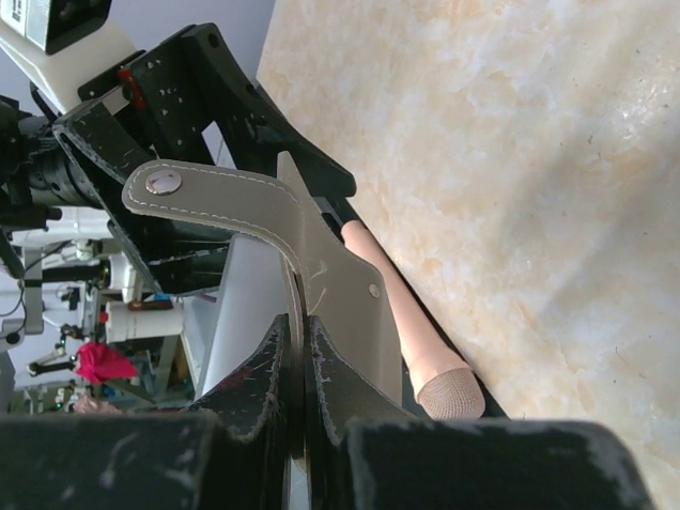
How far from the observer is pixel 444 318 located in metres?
0.39

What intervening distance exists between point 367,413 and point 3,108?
0.846 feet

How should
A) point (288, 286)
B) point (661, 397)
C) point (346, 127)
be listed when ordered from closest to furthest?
point (288, 286)
point (661, 397)
point (346, 127)

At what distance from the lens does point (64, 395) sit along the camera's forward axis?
3050 millimetres

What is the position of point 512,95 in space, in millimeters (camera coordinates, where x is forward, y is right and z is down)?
(330, 120, -111)

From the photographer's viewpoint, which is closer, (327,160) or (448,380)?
(327,160)

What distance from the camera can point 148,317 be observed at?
0.99 metres

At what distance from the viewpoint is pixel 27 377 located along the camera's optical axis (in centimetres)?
263.2

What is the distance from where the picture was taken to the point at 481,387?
35.4 cm

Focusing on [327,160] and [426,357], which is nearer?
[327,160]

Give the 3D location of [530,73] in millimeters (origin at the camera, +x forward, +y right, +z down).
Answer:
(318, 128, -122)

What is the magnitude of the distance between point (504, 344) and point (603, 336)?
0.07 m

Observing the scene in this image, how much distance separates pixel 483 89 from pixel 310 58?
0.28 metres

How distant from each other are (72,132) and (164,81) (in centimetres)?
7.2

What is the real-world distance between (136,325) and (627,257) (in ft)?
3.12

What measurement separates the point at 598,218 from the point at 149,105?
260 mm

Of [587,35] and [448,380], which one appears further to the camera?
[448,380]

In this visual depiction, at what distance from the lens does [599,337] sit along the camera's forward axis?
282 mm

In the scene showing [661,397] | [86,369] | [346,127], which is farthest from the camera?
[86,369]

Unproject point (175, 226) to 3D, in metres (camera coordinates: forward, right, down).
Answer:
(0.213, -0.077, -0.014)

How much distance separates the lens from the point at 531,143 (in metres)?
0.32

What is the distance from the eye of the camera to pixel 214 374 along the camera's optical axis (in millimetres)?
155

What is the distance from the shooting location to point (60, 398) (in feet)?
10.02
